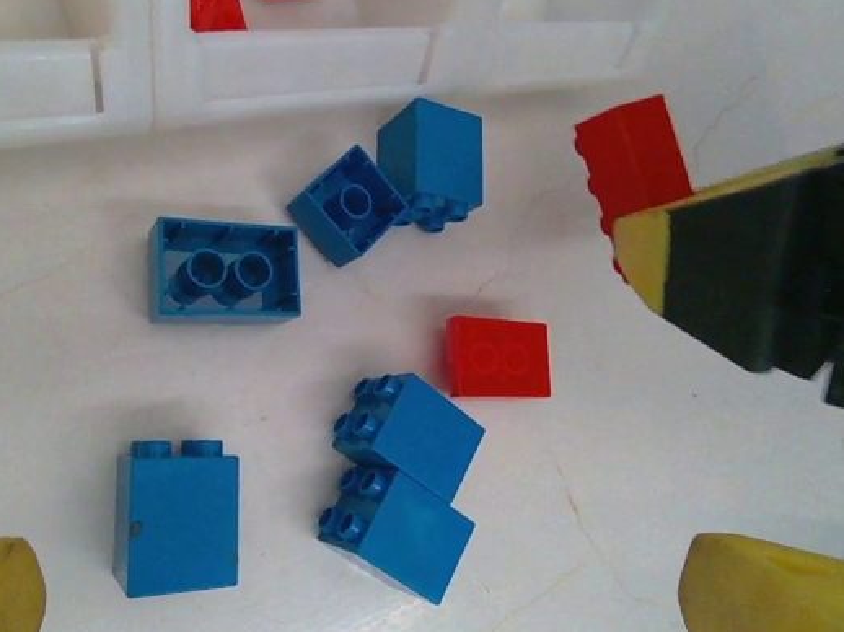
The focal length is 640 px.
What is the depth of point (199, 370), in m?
0.224
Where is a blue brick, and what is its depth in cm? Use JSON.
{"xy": [386, 520], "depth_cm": 21.5}
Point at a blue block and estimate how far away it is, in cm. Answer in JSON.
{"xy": [176, 499], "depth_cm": 18.5}
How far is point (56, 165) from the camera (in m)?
0.212
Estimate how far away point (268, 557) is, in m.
0.226
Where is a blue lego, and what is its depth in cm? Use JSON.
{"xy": [430, 145], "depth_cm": 24.6}
